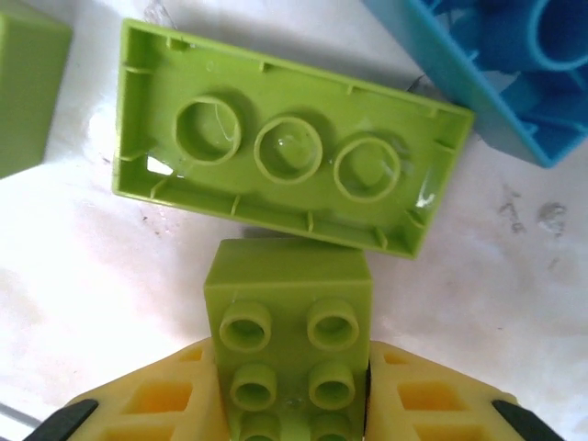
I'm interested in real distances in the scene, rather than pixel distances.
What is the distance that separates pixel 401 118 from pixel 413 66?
12 mm

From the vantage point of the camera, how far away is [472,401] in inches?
2.43

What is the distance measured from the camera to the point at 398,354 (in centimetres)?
8.0

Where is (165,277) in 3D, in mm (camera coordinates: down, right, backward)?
(14, -33, -94)

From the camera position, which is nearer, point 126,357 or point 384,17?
point 384,17

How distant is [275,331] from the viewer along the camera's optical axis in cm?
7.2

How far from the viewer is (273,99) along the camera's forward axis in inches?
2.80

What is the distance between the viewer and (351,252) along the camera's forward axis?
79mm

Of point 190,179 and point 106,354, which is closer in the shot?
point 190,179

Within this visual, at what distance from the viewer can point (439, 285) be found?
0.096 metres

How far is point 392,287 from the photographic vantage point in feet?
0.316

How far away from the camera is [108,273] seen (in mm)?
94

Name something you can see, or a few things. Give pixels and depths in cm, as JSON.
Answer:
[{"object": "upturned lime green long brick", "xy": [285, 152], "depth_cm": 7.5}, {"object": "upturned blue brick", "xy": [496, 64], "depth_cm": 6.6}, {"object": "desk", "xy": [83, 276], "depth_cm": 9.4}]

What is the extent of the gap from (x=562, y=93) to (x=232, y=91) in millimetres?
62

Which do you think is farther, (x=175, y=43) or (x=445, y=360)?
(x=445, y=360)

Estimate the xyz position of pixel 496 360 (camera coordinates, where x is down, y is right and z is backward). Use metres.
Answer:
(0.041, 0.060, -0.107)

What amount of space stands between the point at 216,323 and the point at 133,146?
3.9 centimetres

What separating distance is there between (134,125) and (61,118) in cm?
2.1
